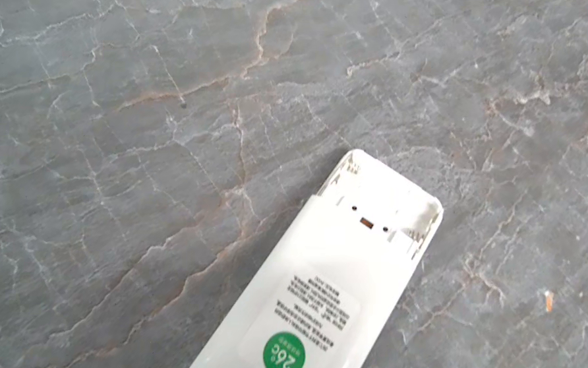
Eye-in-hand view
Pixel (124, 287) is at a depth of 19.4 cm.
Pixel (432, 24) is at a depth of 26.3 cm.
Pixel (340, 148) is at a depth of 22.6 cm.
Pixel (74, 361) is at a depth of 18.2 cm.
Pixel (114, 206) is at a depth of 21.0 cm.
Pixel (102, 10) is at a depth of 26.2 cm.
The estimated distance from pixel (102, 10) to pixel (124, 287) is 15.7 cm.
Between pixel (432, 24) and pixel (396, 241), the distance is 14.1 cm.
